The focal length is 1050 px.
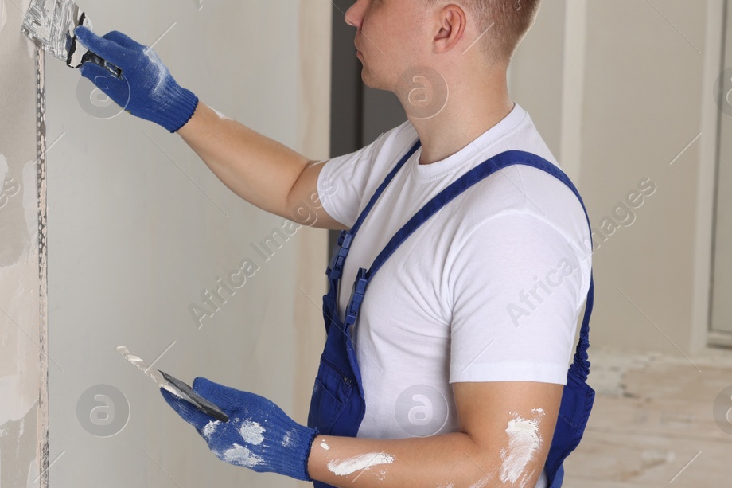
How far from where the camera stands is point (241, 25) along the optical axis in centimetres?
227

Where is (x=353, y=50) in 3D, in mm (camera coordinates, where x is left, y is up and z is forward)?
(38, 566, 3096)

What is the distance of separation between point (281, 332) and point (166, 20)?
3.32 feet

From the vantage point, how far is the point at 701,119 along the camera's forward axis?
17.0ft

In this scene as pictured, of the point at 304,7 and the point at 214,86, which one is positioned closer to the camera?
the point at 214,86

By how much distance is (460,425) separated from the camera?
129 centimetres

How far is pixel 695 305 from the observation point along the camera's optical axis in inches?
212

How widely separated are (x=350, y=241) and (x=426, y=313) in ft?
0.82

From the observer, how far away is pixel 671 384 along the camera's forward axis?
16.3 feet

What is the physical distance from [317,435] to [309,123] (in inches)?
59.5

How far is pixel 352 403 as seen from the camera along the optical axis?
1.45 meters

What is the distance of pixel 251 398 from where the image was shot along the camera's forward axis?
1.34 metres

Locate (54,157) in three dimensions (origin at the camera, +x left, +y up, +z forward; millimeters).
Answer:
(465, 130, 1536)

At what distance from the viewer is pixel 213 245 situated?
2.21 metres

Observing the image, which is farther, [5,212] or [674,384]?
[674,384]

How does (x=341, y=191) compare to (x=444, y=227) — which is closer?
(x=444, y=227)

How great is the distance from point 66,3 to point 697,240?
437cm

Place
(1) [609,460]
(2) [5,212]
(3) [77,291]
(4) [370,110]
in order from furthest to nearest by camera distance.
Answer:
(1) [609,460] → (4) [370,110] → (3) [77,291] → (2) [5,212]

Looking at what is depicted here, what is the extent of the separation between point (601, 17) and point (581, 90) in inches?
14.1

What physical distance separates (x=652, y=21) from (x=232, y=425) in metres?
4.34

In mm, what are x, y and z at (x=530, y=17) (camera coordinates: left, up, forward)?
(-227, 316, 1500)

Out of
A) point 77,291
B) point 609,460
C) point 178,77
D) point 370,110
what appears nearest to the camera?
point 77,291

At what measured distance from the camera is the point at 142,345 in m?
1.91
